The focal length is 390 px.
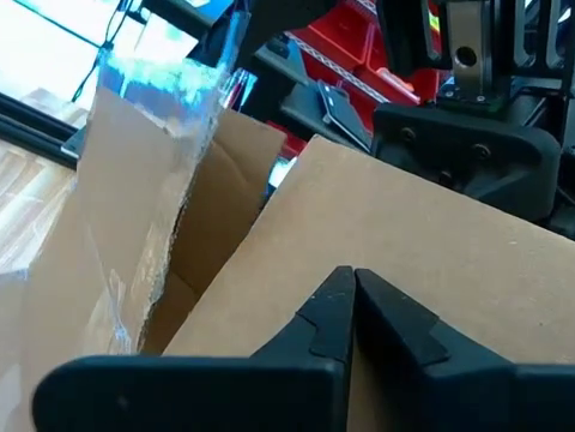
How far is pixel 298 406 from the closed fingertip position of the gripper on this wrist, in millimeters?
75

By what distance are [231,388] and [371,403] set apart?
0.053 meters

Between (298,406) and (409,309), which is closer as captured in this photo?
(298,406)

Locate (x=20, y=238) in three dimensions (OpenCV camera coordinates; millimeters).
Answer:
(-269, 23, 405)

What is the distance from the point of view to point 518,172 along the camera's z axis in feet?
0.442

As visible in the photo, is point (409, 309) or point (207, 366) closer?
point (207, 366)

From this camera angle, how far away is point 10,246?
391 millimetres

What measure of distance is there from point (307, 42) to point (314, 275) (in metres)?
1.612

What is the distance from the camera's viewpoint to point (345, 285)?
9.1 centimetres

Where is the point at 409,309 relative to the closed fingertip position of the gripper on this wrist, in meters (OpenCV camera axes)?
(0.008, -0.002, -0.033)

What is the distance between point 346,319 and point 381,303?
0.036ft

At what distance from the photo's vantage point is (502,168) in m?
0.138

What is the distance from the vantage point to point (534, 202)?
0.134 metres

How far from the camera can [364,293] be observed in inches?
3.40

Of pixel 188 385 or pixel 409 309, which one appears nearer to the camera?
pixel 188 385

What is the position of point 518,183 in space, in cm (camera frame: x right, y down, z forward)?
(8.2, -1.2, 13.3)

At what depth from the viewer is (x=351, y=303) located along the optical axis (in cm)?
8.0

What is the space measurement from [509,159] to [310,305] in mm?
102

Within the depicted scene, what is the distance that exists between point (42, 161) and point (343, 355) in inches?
21.88

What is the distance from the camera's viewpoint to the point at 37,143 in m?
0.502

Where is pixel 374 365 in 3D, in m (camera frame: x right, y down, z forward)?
(0.017, 0.030, 0.076)

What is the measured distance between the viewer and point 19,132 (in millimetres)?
496

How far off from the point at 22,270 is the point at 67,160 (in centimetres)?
18.8
